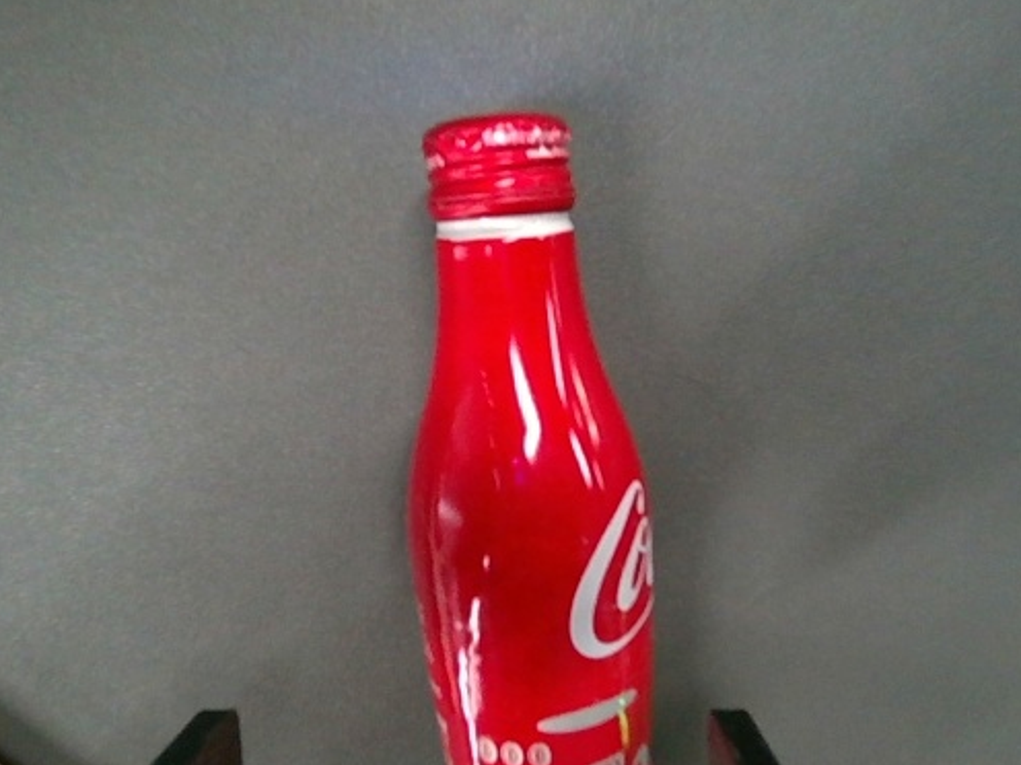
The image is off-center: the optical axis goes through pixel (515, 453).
<question>x, y, z in mm of the bottle relative to the camera (x right, y up, z backward)?</question>
<answer>[3, -15, -144]</answer>
